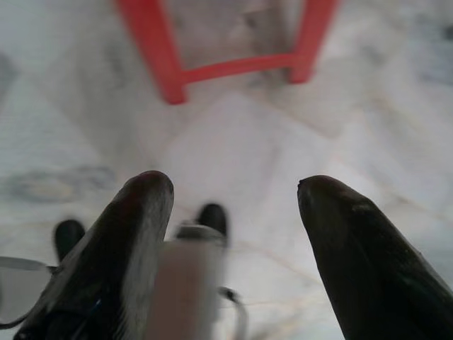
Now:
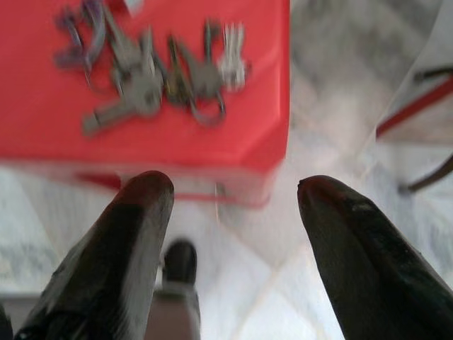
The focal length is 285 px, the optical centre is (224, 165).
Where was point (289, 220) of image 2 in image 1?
[337, 88]
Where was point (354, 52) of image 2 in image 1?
out of view
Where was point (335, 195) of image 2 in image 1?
on the gripper
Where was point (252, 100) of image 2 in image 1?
out of view
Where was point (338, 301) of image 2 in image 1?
on the gripper
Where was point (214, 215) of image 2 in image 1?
[261, 98]
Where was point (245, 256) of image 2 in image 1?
[301, 132]
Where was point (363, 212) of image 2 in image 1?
on the gripper
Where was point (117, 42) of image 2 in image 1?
out of view
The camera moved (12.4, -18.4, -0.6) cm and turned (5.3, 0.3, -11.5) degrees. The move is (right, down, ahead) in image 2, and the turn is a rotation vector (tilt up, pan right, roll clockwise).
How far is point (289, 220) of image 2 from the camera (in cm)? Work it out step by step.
In image 1: (337, 88)
Lens distortion: small
With the camera's turn undone = (337, 88) rotated by (-5.3, -0.3, 11.5) degrees = (344, 139)
Parallax in y = 139 − 220 = -81 px
Pixels from centre = 139 − 165 = -26 px
Depth = (focal length × move down − pixels from centre × move ahead) / parallax = (285 × (-18.4) − (-26) × (-0.6)) / (-81) = (-5244 − 15.6) / (-81) = -5259.6 / (-81) = 64.9 cm
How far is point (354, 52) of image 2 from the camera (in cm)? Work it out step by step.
In image 1: out of view, so can't triangulate
Depth ≈ 67.4 cm
